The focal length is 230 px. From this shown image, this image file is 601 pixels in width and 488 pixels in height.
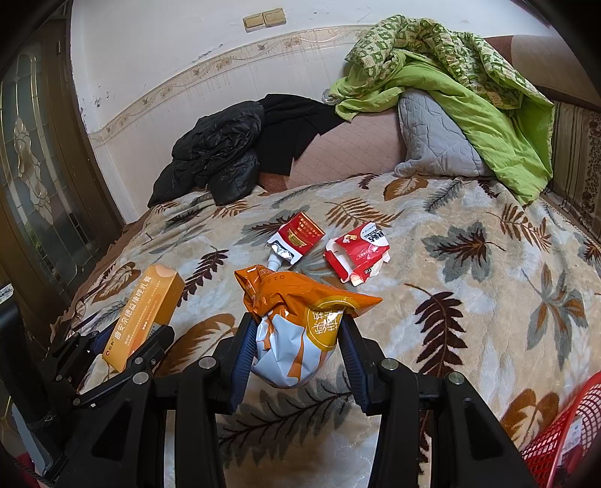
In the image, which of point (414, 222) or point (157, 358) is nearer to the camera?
point (157, 358)

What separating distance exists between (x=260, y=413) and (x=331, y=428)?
68 mm

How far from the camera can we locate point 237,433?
164 mm

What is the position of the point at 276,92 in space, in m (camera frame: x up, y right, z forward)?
(0.686, -0.081, 0.764)

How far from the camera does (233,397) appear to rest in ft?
0.221

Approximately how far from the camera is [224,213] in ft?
1.957

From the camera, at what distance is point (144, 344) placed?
13.9 centimetres

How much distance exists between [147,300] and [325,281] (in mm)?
224

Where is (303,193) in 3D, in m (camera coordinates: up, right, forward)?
(0.177, 0.018, 0.598)

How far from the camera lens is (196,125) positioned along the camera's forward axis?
73.4 cm

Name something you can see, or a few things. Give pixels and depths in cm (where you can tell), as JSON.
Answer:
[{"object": "black jacket", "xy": [218, 161], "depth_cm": 63.3}, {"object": "small tube", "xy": [276, 261], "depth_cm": 35.6}, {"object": "red mesh basket", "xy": [564, 436]}, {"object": "green quilt", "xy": [470, 90]}, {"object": "red torn box", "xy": [301, 237], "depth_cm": 36.5}, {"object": "grey pillow", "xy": [436, 139], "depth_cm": 46.0}]

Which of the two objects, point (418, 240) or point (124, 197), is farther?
point (124, 197)

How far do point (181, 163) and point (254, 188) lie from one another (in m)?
0.300

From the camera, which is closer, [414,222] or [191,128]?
[414,222]

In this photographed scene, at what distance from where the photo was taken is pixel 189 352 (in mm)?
253

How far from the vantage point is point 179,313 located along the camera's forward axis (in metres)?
0.321

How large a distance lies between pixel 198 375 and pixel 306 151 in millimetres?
691

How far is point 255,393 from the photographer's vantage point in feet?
0.645
